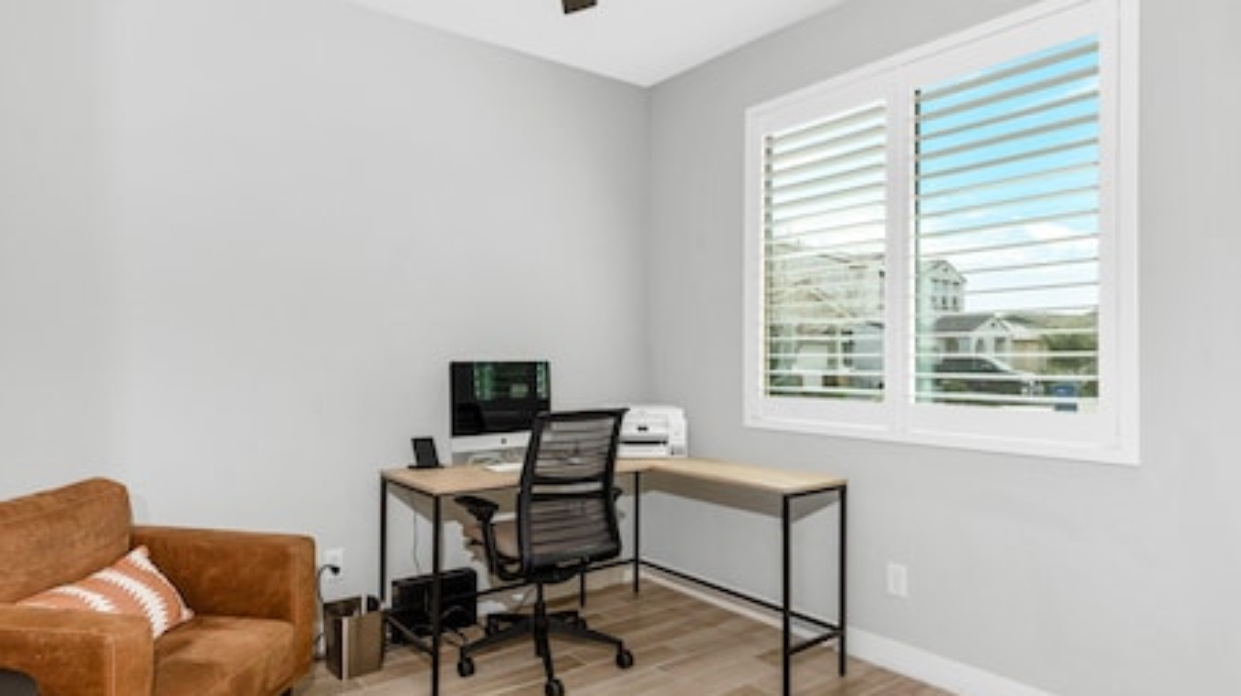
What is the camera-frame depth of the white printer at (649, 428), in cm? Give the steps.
Opposite edges: (620, 431), (688, 431)
True size across the view ≈ 33.4 cm
Size in the image = 688 − 620 = 68 px
Focal length ≈ 760 px
Depth = focal length × true size / size in the image = 760 × 33.4 / 68 = 373.3 cm
